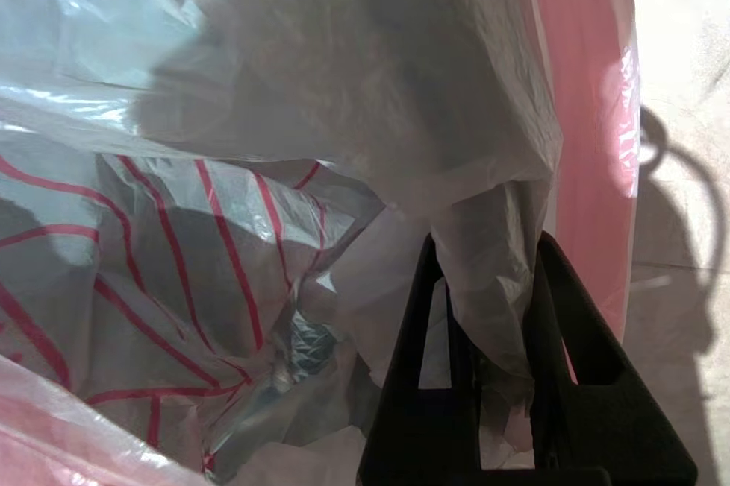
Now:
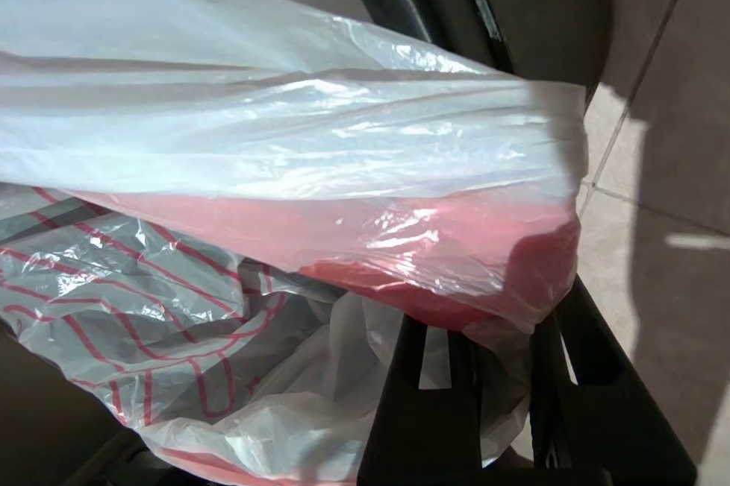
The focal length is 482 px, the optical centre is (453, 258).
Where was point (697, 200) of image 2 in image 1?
[666, 244]
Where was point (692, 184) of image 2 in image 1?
[658, 232]
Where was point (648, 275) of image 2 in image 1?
[640, 321]
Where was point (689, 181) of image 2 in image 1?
[655, 230]
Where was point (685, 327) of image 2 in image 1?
[686, 361]
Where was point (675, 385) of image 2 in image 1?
[691, 419]
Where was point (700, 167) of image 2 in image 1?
[661, 216]
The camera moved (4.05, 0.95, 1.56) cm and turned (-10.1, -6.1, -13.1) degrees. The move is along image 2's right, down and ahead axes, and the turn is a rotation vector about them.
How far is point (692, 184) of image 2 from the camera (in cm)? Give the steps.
In image 1: (658, 232)
Lens distortion: small
Corrected for the turn = (658, 232) rotated by (10.1, 6.1, 13.1) degrees = (736, 199)
Disparity in x = 736 - 692 = 44 px
Pixels from centre = 736 - 453 = 283 px
Depth = (focal length × move right - pixels from centre × move ahead) / disparity = (482 × 4.05 - 283 × 1.56) / 44 = (1952.1 - 441.48) / 44 = 1510.62 / 44 = 34.3 cm
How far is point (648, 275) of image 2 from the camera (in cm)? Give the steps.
In image 1: (640, 321)
Lens distortion: small
Corrected for the turn = (640, 321) rotated by (10.1, 6.1, 13.1) degrees = (688, 285)
Disparity in x = 688 - 648 = 40 px
Pixels from centre = 688 - 453 = 235 px
Depth = (focal length × move right - pixels from centre × move ahead) / disparity = (482 × 4.05 - 235 × 1.56) / 40 = (1952.1 - 366.6) / 40 = 1585.5 / 40 = 39.6 cm
